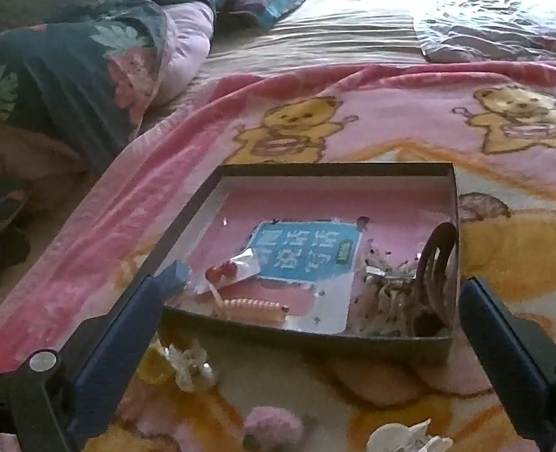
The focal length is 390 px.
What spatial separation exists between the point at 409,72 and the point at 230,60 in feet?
1.886

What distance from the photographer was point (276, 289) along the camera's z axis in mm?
382

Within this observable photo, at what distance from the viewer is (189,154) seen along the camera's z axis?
637 mm

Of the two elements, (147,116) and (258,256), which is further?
(147,116)

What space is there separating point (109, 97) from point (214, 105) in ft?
0.679

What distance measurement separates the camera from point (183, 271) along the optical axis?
0.383 metres

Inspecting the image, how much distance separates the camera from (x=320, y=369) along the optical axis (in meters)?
0.305

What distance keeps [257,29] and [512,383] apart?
1.347 meters

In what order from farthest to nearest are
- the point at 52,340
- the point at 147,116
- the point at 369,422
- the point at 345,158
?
the point at 147,116
the point at 345,158
the point at 52,340
the point at 369,422

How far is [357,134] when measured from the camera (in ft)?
1.858

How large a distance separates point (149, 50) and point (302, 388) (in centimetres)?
64.2

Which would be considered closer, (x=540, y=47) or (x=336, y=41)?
(x=540, y=47)

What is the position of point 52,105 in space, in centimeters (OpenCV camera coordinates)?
(-36.1, -17.5, 52.5)

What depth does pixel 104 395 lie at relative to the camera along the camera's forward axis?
0.266ft

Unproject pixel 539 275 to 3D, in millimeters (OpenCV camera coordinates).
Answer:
(238, 54, 302)

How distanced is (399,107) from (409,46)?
0.340 metres

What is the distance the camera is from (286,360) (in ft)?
1.045

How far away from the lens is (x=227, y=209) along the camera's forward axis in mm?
499

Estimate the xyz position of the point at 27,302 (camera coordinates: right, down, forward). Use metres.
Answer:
(-0.339, 0.114, 0.449)

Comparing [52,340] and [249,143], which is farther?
[249,143]

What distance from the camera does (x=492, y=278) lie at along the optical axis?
0.319 metres

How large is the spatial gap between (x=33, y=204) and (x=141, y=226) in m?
0.294

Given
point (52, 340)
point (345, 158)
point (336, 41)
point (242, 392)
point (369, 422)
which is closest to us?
point (369, 422)
